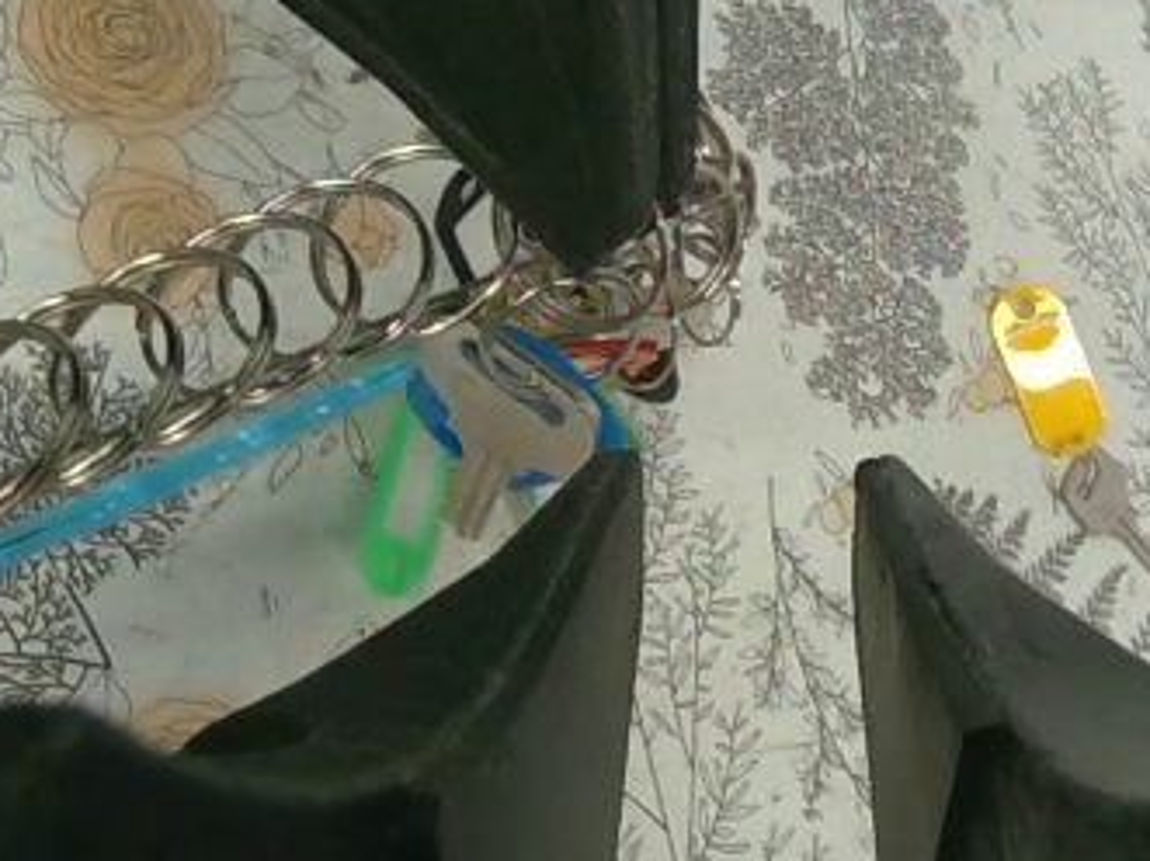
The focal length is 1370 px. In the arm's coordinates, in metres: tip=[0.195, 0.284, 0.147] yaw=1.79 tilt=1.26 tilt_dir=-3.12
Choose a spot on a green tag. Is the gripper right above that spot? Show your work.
Green tag: pixel (397, 557)
Spot straight below the gripper: (368, 615)
Offset right in the image ≈ 0.005 m
Offset up in the image ≈ 0.011 m
Image right, in the arm's axes = (cos(yaw), sin(yaw)) = (cos(1.79), sin(1.79)) = (-0.217, 0.976)
Image up, in the arm's axes = (-sin(yaw), cos(yaw)) = (-0.976, -0.217)
Move = offset right × image right + offset up × image up = 0.005 × (-0.217, 0.976) + 0.011 × (-0.976, -0.217) = (-0.012, 0.002) m
New position = tip + move = (0.195, 0.284) + (-0.012, 0.002) = (0.183, 0.286) m
Distance to move = √((-0.012)² + 0.002²) = 0.012 m
Lined up (within 0.02 m)? 0.012 < 0.02, so yes
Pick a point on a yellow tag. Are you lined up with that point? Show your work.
Yellow tag: pixel (1030, 324)
Spot straight below the gripper: (368, 615)
Offset right in the image ≈ 0.176 m
Offset up in the image ≈ 0.091 m
Image right, in the arm's axes = (cos(yaw), sin(yaw)) = (cos(1.79), sin(1.79)) = (-0.217, 0.976)
Image up, in the arm's axes = (-sin(yaw), cos(yaw)) = (-0.976, -0.217)
Move = offset right × image right + offset up × image up = 0.176 × (-0.217, 0.976) + 0.091 × (-0.976, -0.217) = (-0.127, 0.152) m
New position = tip + move = (0.195, 0.284) + (-0.127, 0.152) = (0.068, 0.436) m
Distance to move = √((-0.127)² + 0.152²) = 0.198 m
Lined up (within 0.02 m)? 0.198 ≥ 0.02, so no
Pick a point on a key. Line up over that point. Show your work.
Key: pixel (1099, 487)
Spot straight below the gripper: (368, 615)
Offset right in the image ≈ 0.201 m
Offset up in the image ≈ 0.048 m
Image right, in the arm's axes = (cos(yaw), sin(yaw)) = (cos(1.79), sin(1.79)) = (-0.217, 0.976)
Image up, in the arm's axes = (-sin(yaw), cos(yaw)) = (-0.976, -0.217)
Move = offset right × image right + offset up × image up = 0.201 × (-0.217, 0.976) + 0.048 × (-0.976, -0.217) = (-0.090, 0.186) m
New position = tip + move = (0.195, 0.284) + (-0.090, 0.186) = (0.105, 0.470) m
Distance to move = √((-0.090)² + 0.186²) = 0.207 m
Lined up already (within 0.02 m)? 0.207 ≥ 0.02, so no
